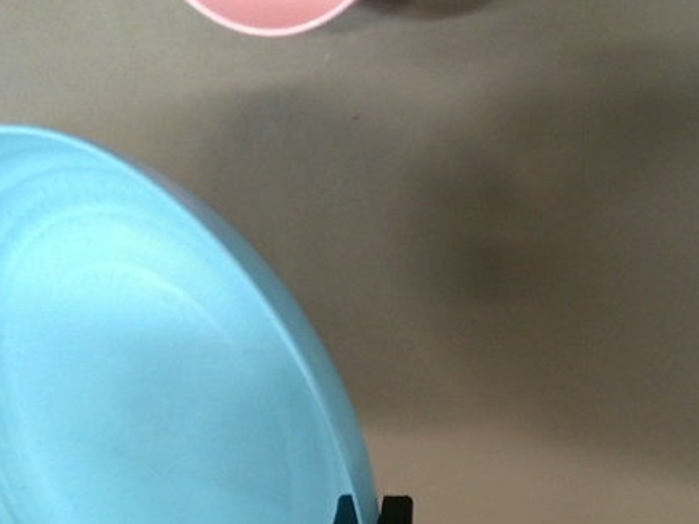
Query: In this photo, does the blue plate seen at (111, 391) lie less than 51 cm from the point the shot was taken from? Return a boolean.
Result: True
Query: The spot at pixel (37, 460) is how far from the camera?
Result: About 23.2 cm.
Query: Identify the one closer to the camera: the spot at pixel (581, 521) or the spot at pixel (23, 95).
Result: The spot at pixel (581, 521).
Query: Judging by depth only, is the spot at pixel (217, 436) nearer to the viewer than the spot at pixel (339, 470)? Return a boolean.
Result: False
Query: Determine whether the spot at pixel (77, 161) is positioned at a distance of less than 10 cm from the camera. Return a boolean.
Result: False
